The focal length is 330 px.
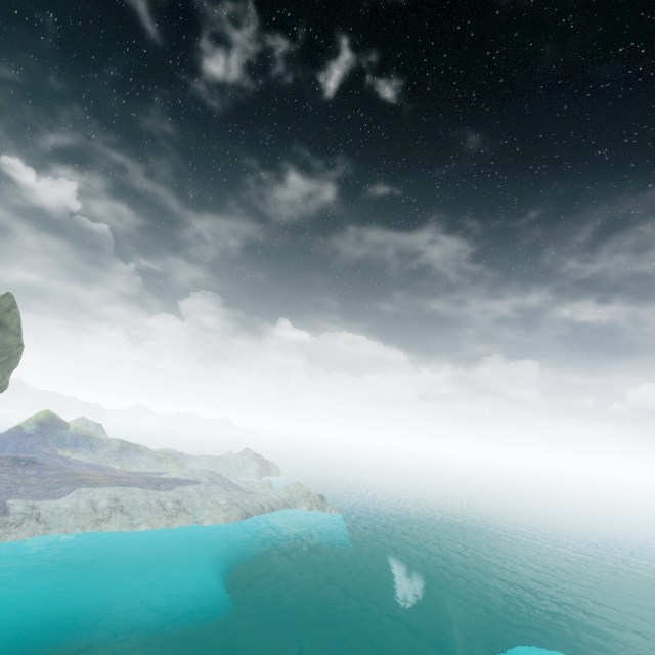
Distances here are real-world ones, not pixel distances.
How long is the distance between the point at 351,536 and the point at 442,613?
118 feet

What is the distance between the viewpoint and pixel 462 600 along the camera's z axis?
52531mm

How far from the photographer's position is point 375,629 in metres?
40.6

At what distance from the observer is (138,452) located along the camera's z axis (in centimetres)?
6588

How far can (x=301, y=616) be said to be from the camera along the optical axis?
41.8 meters

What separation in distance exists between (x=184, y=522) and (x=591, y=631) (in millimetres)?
59794

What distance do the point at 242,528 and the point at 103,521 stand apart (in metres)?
16.9

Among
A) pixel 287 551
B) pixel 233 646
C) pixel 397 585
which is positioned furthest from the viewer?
pixel 397 585

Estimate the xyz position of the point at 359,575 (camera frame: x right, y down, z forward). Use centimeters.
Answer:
(490, 3770, 4975)

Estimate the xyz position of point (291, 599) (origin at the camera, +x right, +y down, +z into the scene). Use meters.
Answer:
(-4.99, 37.31, 44.97)

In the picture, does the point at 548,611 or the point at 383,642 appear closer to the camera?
the point at 383,642

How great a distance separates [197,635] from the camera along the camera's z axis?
92.9 feet

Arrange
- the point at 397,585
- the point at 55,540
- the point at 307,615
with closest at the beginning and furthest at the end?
the point at 55,540, the point at 307,615, the point at 397,585

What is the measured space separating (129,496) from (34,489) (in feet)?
32.7

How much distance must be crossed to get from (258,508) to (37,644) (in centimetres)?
2951

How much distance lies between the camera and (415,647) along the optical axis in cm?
3844

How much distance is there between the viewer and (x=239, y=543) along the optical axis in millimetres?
43750

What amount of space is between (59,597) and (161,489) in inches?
788

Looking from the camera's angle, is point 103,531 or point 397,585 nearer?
point 103,531

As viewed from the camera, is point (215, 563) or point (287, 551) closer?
point (215, 563)

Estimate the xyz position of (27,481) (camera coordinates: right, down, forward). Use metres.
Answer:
(-36.34, 18.64, 39.62)

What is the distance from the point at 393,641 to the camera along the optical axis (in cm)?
3881

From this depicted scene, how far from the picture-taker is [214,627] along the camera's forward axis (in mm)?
29344
